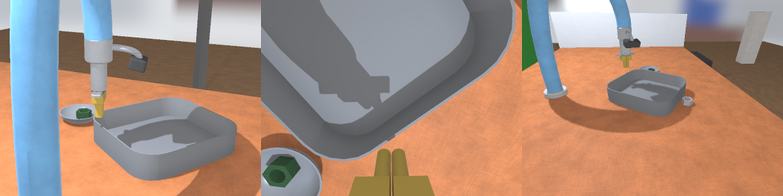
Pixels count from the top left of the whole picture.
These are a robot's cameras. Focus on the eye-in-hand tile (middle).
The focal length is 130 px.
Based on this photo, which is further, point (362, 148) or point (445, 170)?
point (445, 170)

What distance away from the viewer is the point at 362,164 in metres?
0.229

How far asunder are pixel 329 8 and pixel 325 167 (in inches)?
9.66

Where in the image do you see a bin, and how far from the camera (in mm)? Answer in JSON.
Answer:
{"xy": [373, 64], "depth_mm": 189}

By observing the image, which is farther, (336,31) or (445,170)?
(445,170)

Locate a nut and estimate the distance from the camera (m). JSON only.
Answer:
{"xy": [279, 176], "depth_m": 0.212}

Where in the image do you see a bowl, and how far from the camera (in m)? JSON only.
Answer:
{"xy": [301, 181], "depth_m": 0.228}

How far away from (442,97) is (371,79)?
0.330ft

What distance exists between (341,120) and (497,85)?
0.247 meters

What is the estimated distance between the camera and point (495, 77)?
201mm

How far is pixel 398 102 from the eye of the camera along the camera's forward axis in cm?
20.2

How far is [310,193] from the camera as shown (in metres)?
0.222

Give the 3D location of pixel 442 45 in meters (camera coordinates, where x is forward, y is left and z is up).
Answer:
(0.186, -0.072, 0.074)

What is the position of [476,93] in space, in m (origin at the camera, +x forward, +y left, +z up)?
(0.206, -0.133, 0.007)

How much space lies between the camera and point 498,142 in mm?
226

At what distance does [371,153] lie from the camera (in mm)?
225

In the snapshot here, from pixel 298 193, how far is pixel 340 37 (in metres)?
0.266

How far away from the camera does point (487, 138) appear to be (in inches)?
8.82

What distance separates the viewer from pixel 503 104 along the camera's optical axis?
21.1cm

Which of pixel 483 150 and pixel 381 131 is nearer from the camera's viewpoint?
pixel 381 131
